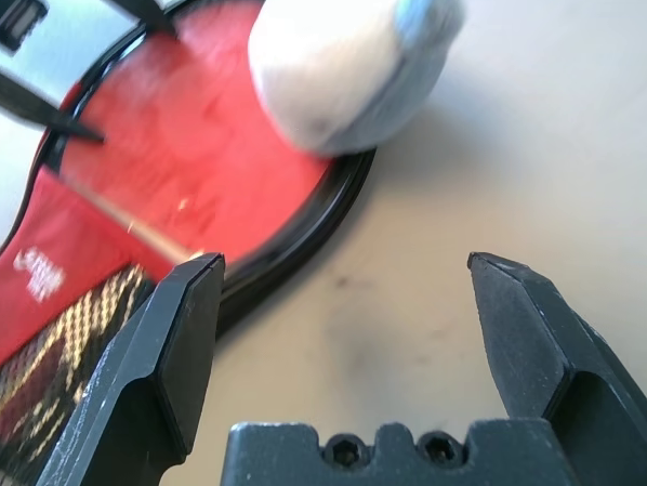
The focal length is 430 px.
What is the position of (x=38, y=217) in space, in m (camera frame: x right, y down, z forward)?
(-0.147, -0.013, 0.214)

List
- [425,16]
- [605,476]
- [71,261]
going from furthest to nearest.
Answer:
[71,261] > [425,16] > [605,476]

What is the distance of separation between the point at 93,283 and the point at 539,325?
0.608 feet

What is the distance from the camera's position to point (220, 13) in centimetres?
24.7

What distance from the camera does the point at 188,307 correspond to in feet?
0.297

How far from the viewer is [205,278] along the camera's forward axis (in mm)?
101

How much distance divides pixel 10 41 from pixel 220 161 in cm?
13.3

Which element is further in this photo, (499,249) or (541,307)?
(499,249)

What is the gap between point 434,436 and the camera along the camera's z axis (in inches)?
2.36

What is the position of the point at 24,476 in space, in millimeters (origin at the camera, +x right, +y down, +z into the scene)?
(-125, 97, 173)

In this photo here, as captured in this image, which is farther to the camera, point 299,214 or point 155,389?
point 299,214

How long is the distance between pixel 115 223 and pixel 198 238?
44mm

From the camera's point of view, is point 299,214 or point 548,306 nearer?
point 548,306

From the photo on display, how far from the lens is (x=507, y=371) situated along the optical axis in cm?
9.7

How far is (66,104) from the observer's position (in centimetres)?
24.3

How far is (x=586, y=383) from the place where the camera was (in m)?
0.073

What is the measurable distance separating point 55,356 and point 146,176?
0.309 ft

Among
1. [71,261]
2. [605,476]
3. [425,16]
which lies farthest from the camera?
[71,261]

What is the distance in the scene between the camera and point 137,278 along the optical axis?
0.626 ft

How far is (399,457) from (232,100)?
0.205 m

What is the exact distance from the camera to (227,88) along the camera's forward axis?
0.742 feet

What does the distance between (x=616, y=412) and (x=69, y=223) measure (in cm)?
22.6

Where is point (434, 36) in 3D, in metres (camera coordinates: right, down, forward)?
(0.038, -0.071, 0.147)
